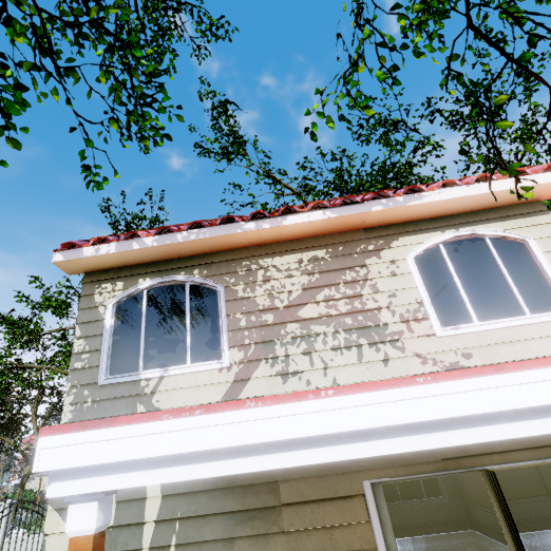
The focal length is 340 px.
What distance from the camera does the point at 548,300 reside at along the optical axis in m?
5.27

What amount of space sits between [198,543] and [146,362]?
7.72 ft

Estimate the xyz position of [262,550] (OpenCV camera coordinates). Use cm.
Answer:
(-17, 316, 409)

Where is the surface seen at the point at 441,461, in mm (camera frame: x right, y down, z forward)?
(2004, 2254, 4404)

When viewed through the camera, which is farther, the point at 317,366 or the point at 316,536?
the point at 317,366

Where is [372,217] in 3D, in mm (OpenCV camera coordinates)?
(1585, -969, 5684)

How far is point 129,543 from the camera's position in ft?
13.6

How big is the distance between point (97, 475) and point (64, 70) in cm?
412

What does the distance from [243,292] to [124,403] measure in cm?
238

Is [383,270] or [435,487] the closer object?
[383,270]

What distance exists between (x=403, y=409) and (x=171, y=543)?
3.98 m

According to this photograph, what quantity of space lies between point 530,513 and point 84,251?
42.1ft

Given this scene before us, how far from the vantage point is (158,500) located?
4.33 meters

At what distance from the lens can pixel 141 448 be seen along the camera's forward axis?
1.68 metres

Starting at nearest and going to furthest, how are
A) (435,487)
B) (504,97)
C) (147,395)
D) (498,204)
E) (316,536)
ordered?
(504,97) → (316,536) → (147,395) → (498,204) → (435,487)

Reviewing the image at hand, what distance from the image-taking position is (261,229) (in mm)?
5496

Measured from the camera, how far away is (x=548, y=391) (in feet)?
5.63

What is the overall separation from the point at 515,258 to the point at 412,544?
8.62 meters

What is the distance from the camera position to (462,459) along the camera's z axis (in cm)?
440

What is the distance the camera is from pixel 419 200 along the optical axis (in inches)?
218

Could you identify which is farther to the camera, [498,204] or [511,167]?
[498,204]

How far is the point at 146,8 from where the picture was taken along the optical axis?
7.69 m

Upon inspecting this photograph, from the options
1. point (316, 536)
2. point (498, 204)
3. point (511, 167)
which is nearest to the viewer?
point (511, 167)
